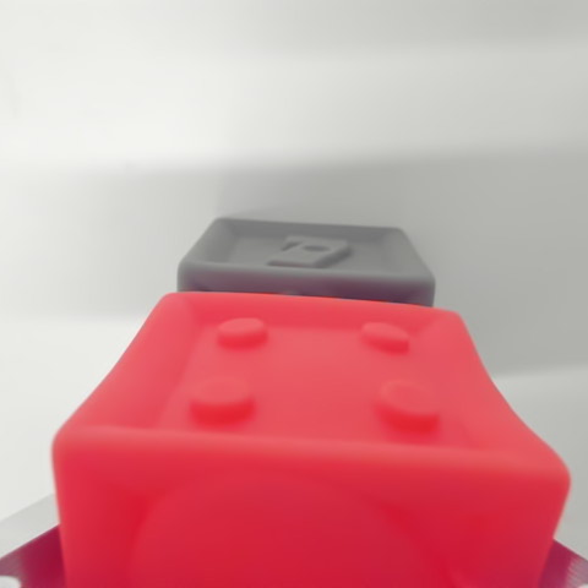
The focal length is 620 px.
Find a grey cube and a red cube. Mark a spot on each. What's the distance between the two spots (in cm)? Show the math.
Grey cube: pixel (241, 254), depth ≈ 15.2 cm
Red cube: pixel (271, 441), depth ≈ 6.6 cm
Difference across the image ≈ 2.9 cm
Depth difference = 15.2 - 6.6 = 8.6 cm
Straight-line distance = √(difference across the image² + depth difference²) = √(2.9² + 8.6²) = 9.1 cm
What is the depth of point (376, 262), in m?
0.151
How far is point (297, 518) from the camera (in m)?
0.068
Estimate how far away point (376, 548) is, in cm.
7.0
